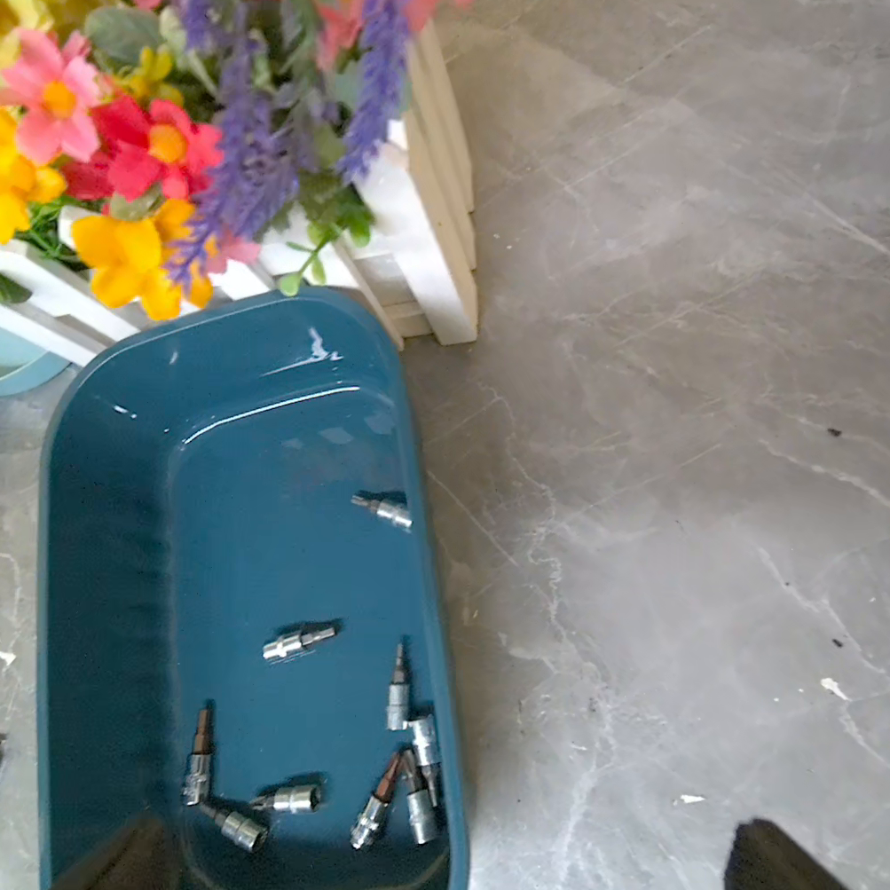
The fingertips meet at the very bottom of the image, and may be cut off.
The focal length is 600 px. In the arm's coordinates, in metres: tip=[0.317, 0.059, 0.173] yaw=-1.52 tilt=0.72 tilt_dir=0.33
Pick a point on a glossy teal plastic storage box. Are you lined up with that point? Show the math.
Glossy teal plastic storage box: pixel (103, 619)
Going straight down, the gripper lands at: (538, 728)
Error right in the image ≈ -0.190 m
Error up in the image ≈ 0.042 m
Image right, in the arm's axes = (cos(yaw), sin(yaw)) = (cos(-1.52), sin(-1.52)) = (0.051, -0.999)
Image up, in the arm's axes = (-sin(yaw), cos(yaw)) = (0.999, 0.051)
Move = error right · image right + error up · image up = -0.190 · (0.051, -0.999) + 0.042 · (0.999, 0.051) = (0.032, 0.192) m
Target = tip + move = (0.317, 0.059) + (0.032, 0.192) = (0.349, 0.251) m
Length of the move = √(0.032² + 0.192²) = 0.195 m
Lined up (within 0.02 m)? 0.195 ≥ 0.02, so no
